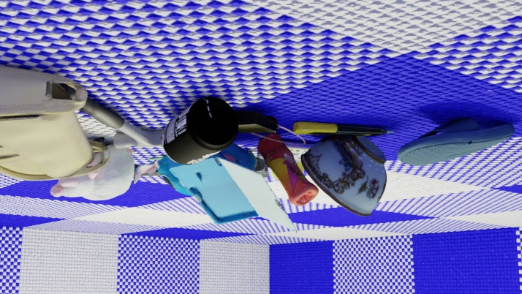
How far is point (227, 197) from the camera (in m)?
1.15
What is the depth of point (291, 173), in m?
1.14
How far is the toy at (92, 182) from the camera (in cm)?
126.8
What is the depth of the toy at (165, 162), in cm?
124.3
